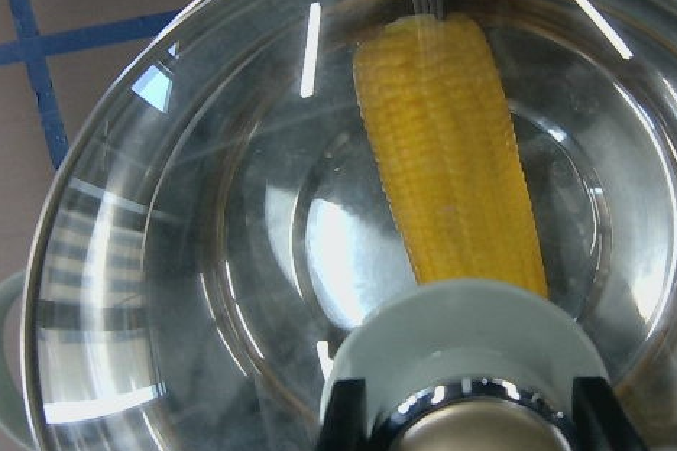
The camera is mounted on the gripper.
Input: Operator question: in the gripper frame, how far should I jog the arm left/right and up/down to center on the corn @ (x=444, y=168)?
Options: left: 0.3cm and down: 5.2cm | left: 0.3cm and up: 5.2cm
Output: left: 0.3cm and up: 5.2cm
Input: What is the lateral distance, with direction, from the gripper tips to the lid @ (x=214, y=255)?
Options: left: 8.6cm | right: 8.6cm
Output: left: 8.6cm
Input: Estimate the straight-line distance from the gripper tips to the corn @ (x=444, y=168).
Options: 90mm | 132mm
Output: 90mm
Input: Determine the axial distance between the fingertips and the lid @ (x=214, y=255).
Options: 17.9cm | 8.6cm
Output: 8.6cm
